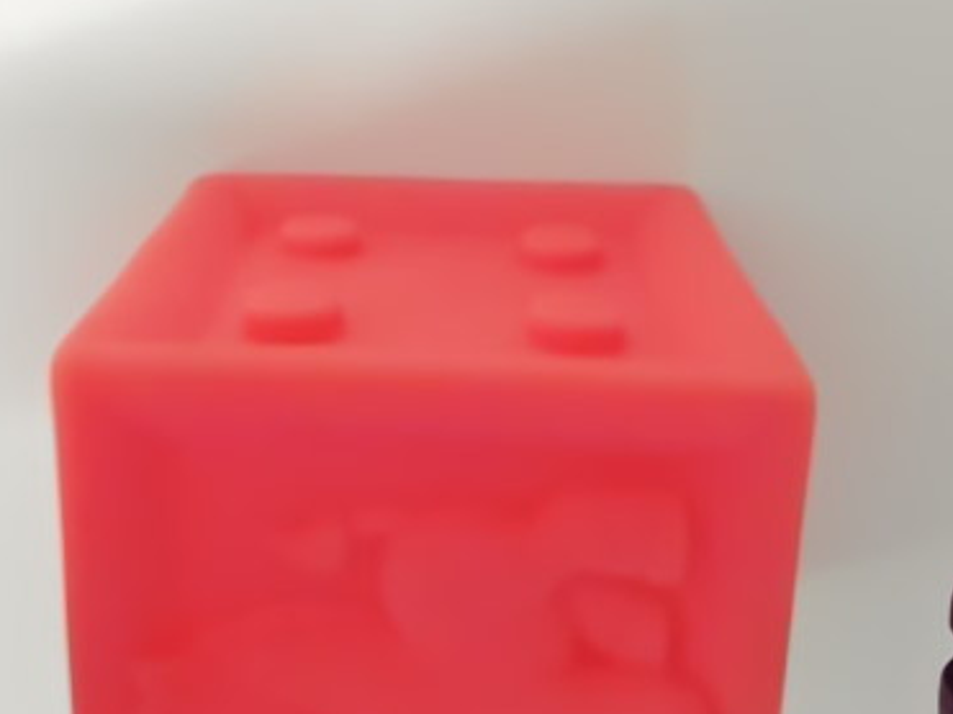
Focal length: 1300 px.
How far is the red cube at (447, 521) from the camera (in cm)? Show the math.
True span ≈ 5.4 cm
Edge pixels: (65, 521), (800, 521)
Apparent span = 800 - 65 = 735 px
Distance = focal length · true span / apparent span = 1300 · 5.4 / 735 = 9.6 cm
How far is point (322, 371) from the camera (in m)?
0.094
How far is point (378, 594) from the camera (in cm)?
9.8
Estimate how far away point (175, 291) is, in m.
0.105
